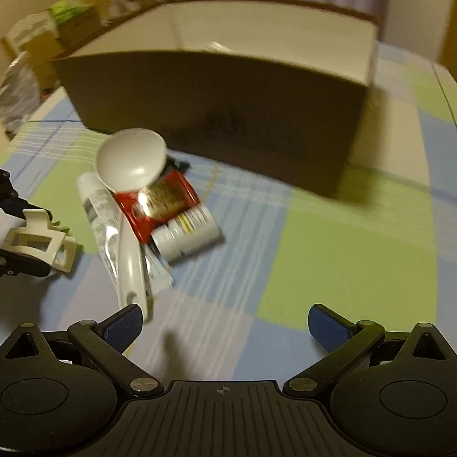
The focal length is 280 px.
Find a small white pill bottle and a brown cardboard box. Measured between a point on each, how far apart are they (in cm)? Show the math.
Small white pill bottle: at (187, 229), depth ≈ 19.1 cm
Brown cardboard box: at (223, 117), depth ≈ 20.3 cm
Difference across the image ≈ 9.4 cm
Depth difference = 20.3 - 19.1 = 1.2 cm
Straight-line distance = √(difference across the image² + depth difference²) = √(9.4² + 1.2²) = 9.5 cm
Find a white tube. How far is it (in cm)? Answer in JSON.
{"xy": [103, 216], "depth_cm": 21.4}
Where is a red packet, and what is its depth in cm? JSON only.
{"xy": [158, 201], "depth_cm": 20.7}
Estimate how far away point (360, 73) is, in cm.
29.6
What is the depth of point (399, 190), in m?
0.23
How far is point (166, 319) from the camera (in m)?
0.19
